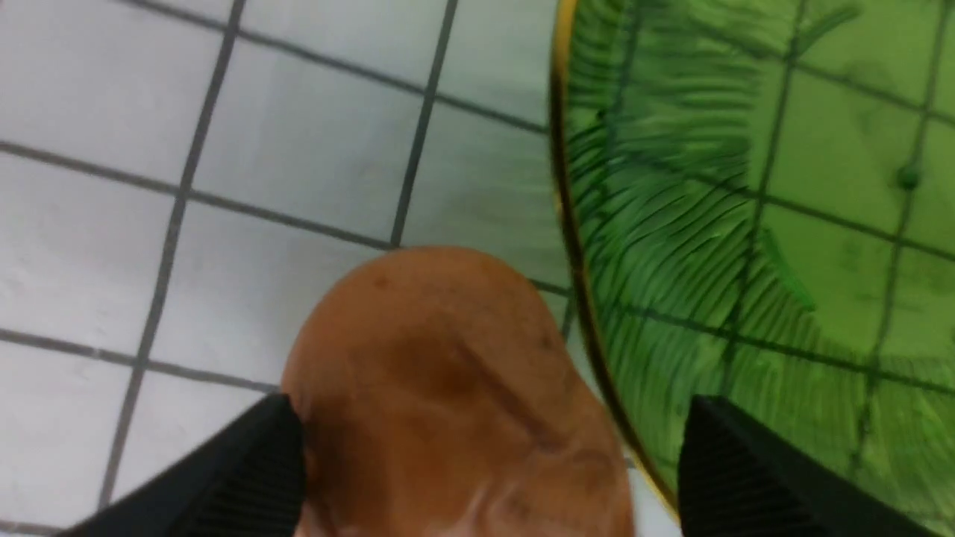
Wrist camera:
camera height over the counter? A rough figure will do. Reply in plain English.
The lens's height over the counter is 16 cm.
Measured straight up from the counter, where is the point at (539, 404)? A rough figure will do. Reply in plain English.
Measured up from the counter, the point at (539, 404) is at 5 cm.
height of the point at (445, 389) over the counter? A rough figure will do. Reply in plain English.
Measured up from the counter, the point at (445, 389) is at 5 cm.
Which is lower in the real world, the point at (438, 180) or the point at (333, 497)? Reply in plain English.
Of the point at (438, 180) and the point at (333, 497), the point at (438, 180) is lower.
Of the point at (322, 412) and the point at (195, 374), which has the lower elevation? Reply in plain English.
Of the point at (322, 412) and the point at (195, 374), the point at (195, 374) is lower.
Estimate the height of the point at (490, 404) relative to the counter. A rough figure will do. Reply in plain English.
Relative to the counter, the height of the point at (490, 404) is 5 cm.
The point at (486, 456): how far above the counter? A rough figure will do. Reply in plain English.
Relative to the counter, the height of the point at (486, 456) is 6 cm.
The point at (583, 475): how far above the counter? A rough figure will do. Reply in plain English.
Measured up from the counter, the point at (583, 475) is at 5 cm.
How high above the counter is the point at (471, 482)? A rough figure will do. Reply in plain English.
Relative to the counter, the height of the point at (471, 482) is 6 cm.
